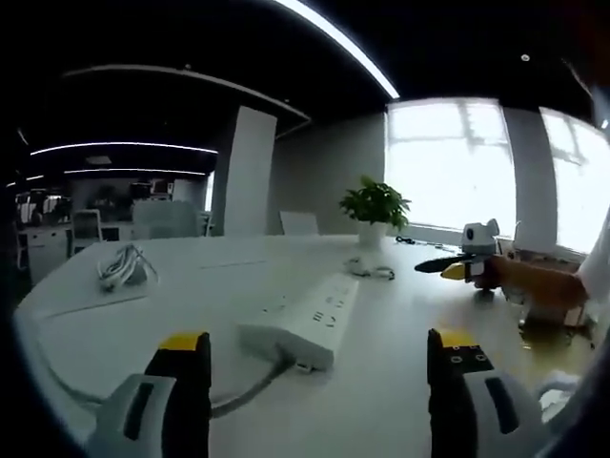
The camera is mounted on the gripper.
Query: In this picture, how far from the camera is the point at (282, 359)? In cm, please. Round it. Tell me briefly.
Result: Somewhere near 15 cm.
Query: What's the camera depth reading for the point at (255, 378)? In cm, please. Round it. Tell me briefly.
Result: Somewhere near 12 cm.
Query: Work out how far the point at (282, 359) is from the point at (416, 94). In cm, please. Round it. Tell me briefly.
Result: Estimated: 308 cm.
